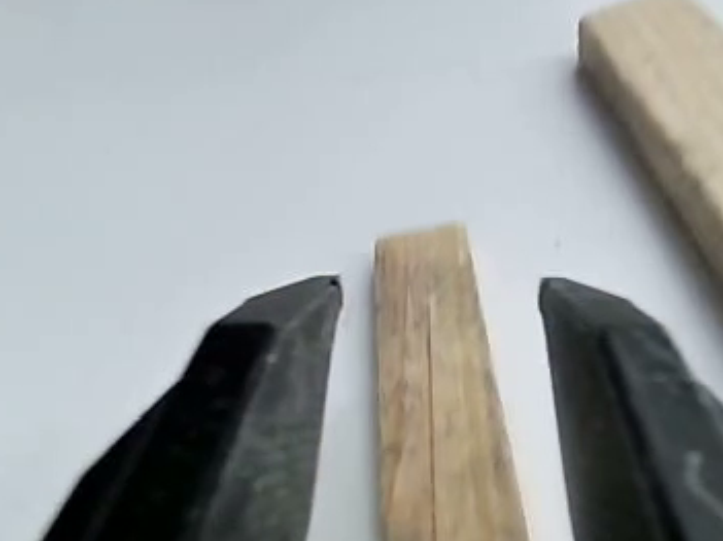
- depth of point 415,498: 11.9 centimeters
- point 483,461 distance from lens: 11.8 centimeters
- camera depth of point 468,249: 15.2 centimeters
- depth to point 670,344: 7.0 centimeters
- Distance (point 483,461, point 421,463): 1.3 centimeters
